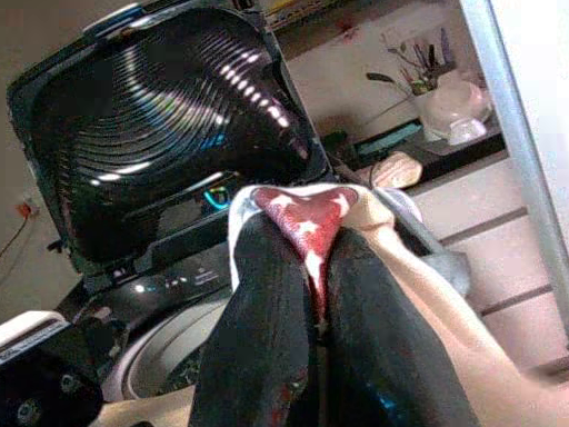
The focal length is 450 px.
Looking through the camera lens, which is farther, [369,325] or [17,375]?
[17,375]

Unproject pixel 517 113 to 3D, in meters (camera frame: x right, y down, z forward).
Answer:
(0.142, -0.061, 0.277)

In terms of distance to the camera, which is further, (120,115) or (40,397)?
(120,115)

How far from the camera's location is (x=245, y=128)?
69.3 cm

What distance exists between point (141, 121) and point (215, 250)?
23.8 centimetres

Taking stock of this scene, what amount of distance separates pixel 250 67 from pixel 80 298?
0.552 metres

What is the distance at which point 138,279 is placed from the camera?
812 mm

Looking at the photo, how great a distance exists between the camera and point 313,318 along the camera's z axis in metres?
0.070

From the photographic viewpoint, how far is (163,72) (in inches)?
27.36

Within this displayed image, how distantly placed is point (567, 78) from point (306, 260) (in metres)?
0.224

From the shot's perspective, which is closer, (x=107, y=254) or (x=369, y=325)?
(x=369, y=325)

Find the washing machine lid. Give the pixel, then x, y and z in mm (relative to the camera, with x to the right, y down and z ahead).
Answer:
[160,149], at (-196, -102, 709)

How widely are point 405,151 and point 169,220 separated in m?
0.551

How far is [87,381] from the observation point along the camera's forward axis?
6.83 inches

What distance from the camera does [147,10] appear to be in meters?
0.693

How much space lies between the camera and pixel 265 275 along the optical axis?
0.236ft

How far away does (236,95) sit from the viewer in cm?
69.1

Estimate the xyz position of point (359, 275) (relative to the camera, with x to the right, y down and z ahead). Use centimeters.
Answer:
(1.2, 1.0, 7.3)
